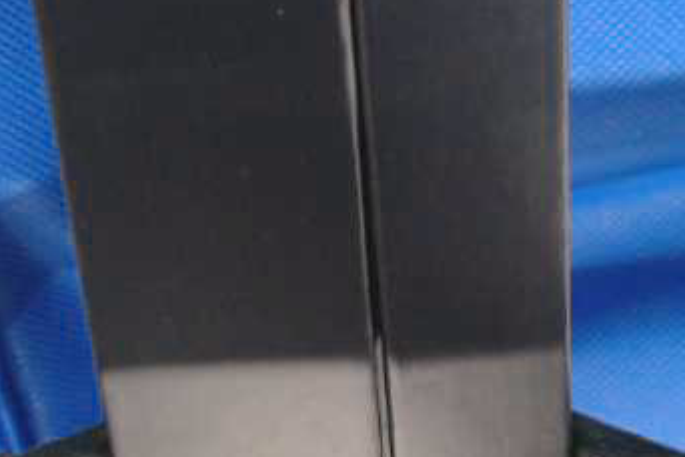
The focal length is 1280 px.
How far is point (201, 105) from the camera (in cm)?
12.6
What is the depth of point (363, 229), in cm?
13.2
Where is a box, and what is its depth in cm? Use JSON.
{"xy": [199, 43], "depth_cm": 12.4}
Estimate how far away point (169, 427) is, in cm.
14.2
